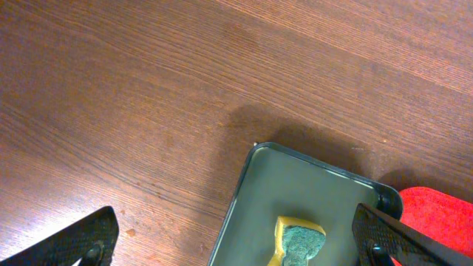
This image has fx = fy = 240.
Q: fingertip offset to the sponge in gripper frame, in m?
0.074 to the right, 0.159 down, 0.129 forward
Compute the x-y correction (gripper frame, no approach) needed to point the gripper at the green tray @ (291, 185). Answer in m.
0.070 to the right, 0.125 down
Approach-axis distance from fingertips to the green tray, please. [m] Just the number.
0.178
